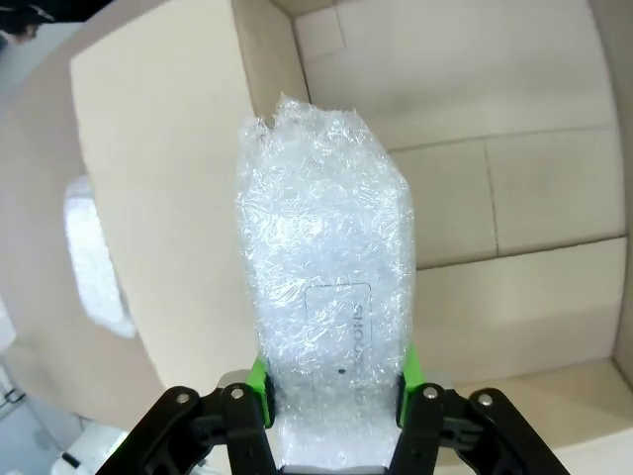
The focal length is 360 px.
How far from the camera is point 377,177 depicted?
0.101 m

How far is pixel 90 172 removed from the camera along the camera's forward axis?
0.632 feet

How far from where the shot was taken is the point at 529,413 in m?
0.242

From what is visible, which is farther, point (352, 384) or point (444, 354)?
point (444, 354)

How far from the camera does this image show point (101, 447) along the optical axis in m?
0.674

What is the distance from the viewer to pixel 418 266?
11.11 inches

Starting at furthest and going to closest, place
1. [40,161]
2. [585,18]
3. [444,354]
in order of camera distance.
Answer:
[40,161], [444,354], [585,18]

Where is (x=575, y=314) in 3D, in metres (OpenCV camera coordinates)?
(0.228, 0.060, 0.254)

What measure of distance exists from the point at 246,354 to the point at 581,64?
322 mm

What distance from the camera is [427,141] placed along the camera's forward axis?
250mm

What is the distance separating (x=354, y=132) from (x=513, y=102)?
0.192 meters

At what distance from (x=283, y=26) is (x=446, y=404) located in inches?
9.86

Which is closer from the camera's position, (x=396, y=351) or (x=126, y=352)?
(x=396, y=351)

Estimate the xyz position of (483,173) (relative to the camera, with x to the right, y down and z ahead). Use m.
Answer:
(0.125, -0.054, 0.246)

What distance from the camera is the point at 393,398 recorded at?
0.119m

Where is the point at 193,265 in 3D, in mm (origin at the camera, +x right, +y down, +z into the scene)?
(-72, 11, 200)

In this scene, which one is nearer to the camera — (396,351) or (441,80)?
(396,351)

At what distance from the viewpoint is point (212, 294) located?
203mm

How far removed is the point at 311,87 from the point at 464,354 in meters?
0.262

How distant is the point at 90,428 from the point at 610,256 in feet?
3.509

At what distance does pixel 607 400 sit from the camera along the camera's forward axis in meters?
0.213

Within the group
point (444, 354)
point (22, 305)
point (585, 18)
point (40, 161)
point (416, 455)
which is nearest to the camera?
point (416, 455)

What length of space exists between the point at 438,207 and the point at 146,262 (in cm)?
21.0
